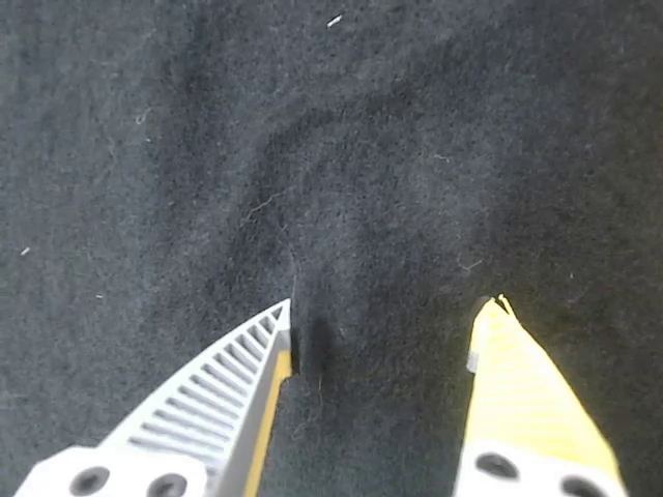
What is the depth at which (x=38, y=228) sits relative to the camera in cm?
14.4

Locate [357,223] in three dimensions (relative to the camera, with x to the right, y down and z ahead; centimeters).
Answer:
(1.1, -0.6, 13.5)

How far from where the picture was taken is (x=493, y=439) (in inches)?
3.39

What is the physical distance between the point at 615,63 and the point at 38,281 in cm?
17.8

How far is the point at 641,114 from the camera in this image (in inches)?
5.03

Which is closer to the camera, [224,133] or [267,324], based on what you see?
[267,324]

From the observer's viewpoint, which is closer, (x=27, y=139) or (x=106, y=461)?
(x=106, y=461)

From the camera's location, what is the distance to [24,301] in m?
0.146

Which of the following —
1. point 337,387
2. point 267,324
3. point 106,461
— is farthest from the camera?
point 337,387

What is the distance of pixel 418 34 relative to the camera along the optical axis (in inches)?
5.22

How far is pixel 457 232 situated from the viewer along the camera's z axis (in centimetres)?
13.3

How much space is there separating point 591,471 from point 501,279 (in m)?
0.065

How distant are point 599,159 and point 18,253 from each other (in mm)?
172

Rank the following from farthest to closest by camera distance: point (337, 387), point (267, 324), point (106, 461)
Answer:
point (337, 387) → point (267, 324) → point (106, 461)

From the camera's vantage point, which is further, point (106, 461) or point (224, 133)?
point (224, 133)

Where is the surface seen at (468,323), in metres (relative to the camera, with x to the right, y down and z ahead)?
(0.042, 0.023, 0.133)

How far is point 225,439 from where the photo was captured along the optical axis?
0.082 metres

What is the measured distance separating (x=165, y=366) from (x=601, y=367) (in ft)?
0.409

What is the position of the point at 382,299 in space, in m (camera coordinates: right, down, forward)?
(0.018, 0.016, 0.135)

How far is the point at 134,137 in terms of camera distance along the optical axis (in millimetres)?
140

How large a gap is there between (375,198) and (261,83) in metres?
0.047

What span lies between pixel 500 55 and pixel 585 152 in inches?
1.39

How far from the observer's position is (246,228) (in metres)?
0.138
